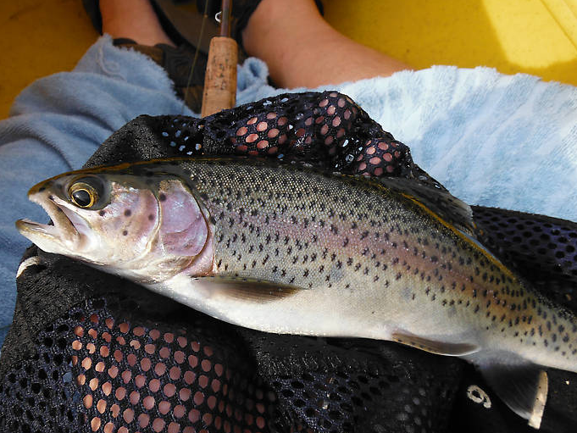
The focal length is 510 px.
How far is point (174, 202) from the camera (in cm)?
25.9
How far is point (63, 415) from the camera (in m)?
0.223
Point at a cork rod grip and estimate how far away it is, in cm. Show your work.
Position in the image: (220, 76)
Endpoints: (214, 113), (225, 36)
Size in the image = sqrt((225 - 214)^2 + (113 - 36)^2) = 78 px
Physical size ≈ 6.0 cm
Depth = focal length * physical size / size in the image = 510 * 6.0 / 78 = 39.2 cm
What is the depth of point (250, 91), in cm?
52.4
